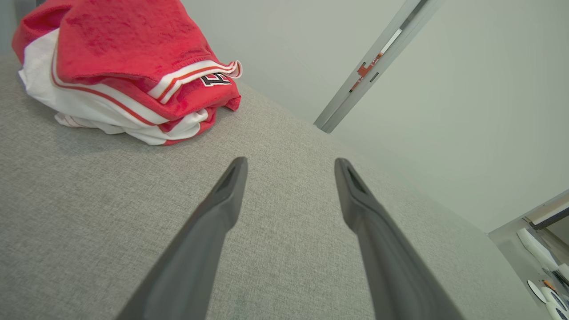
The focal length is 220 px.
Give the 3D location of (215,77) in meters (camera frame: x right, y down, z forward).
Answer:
(-0.084, -0.093, 0.267)

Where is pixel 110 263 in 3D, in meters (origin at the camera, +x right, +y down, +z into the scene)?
(-0.120, 0.077, 0.145)

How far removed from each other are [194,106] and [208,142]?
55 mm

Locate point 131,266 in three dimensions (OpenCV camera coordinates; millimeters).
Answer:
(-108, 81, 150)

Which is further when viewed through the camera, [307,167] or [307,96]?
[307,96]

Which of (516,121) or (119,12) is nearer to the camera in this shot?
(119,12)

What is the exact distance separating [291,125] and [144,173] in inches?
10.26

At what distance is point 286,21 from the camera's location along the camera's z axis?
24.51 inches

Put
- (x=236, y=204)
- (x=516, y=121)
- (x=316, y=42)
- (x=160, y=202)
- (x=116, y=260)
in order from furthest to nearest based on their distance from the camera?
(x=516, y=121) → (x=316, y=42) → (x=160, y=202) → (x=116, y=260) → (x=236, y=204)

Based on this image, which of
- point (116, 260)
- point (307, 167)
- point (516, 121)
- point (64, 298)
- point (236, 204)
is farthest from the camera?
point (516, 121)

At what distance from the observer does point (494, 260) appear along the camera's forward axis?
1.565 feet

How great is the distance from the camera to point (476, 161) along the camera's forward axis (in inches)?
31.43

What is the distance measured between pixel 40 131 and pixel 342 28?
0.668 meters

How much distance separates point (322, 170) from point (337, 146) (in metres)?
0.124

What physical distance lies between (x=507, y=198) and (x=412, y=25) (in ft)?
2.812

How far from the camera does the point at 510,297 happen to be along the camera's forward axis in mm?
394

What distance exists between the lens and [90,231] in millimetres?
151

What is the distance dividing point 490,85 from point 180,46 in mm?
865

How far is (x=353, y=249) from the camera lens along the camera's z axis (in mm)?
257

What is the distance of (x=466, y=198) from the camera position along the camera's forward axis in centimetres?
90.4

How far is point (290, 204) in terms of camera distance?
258mm

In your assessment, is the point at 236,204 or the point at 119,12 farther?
the point at 119,12

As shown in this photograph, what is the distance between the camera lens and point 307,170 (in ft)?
1.060
